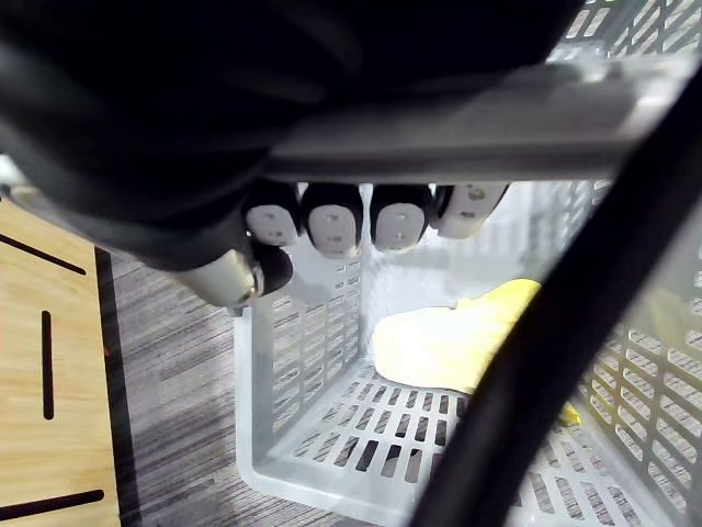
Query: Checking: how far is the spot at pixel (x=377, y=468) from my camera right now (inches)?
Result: That's 9 in.
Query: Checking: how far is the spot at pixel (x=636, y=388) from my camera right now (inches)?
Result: That's 9 in.
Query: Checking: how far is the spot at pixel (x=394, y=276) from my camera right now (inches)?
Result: That's 14 in.
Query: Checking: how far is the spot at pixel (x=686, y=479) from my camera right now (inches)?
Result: That's 7 in.
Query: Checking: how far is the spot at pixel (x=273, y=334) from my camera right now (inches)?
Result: That's 8 in.
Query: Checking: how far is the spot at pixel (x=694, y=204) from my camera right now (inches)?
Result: That's 2 in.
